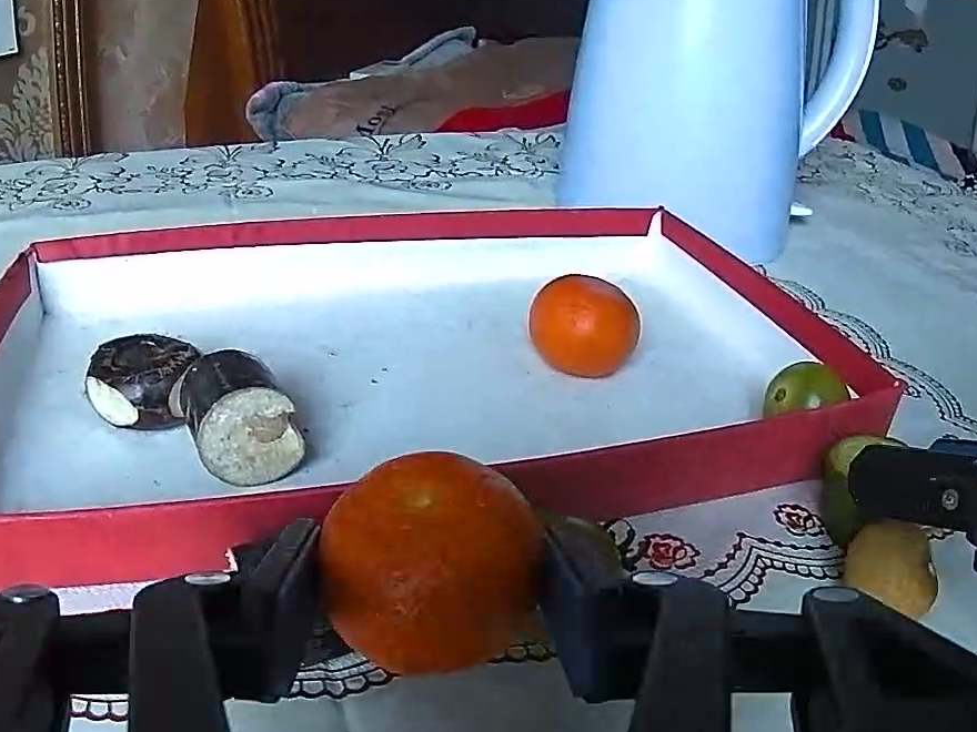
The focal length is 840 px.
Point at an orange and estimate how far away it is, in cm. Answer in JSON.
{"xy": [429, 550], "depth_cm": 13.3}
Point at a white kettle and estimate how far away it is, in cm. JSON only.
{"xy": [688, 114], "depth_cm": 43.8}
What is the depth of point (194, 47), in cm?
120.8
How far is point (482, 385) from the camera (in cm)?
32.0
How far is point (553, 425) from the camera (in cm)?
29.7
